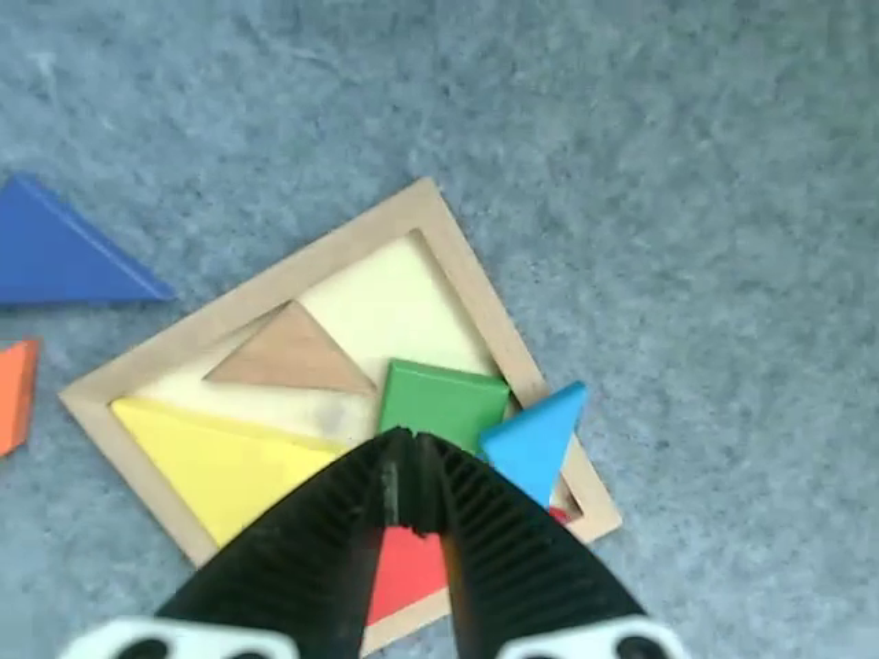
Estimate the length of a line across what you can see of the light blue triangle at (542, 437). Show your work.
Actual size ≈ 2.0 cm
Opposite edges: (501, 423), (566, 446)
Size in the image = √((566 − 501)² + (446 − 423)²) = 69 px
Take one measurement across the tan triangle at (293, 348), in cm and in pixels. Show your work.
Actual size ≈ 2.4 cm
Opposite edges: (290, 386), (297, 303)
Size in the image = √((297 − 290)² + (386 − 303)²) = 83 px
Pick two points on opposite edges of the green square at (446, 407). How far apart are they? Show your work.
Actual size ≈ 3.5 cm
Opposite edges: (384, 396), (501, 418)
Size in the image = √((501 − 384)² + (418 − 396)²) = 119 px
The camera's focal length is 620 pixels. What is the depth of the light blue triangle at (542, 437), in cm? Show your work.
Depth = focal length × actual size / size in the image = 620 × 2.0 / 69 = 18.0 cm
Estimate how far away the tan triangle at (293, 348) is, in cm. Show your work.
Depth = focal length × actual size / size in the image = 620 × 2.4 / 83 = 17.9 cm
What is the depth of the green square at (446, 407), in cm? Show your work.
Depth = focal length × actual size / size in the image = 620 × 3.5 / 119 = 18.2 cm
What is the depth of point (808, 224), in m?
0.18
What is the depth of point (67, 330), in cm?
17.6
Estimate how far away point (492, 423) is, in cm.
18.1
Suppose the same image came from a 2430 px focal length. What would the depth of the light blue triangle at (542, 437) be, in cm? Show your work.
Depth = focal length × actual size / size in the image = 2430 × 2.0 / 69 = 70.4 cm
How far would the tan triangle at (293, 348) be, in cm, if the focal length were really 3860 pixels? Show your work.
Depth = focal length × actual size / size in the image = 3860 × 2.4 / 83 = 111.6 cm
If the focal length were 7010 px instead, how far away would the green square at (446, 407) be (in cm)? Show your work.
Depth = focal length × actual size / size in the image = 7010 × 3.5 / 119 = 206.2 cm
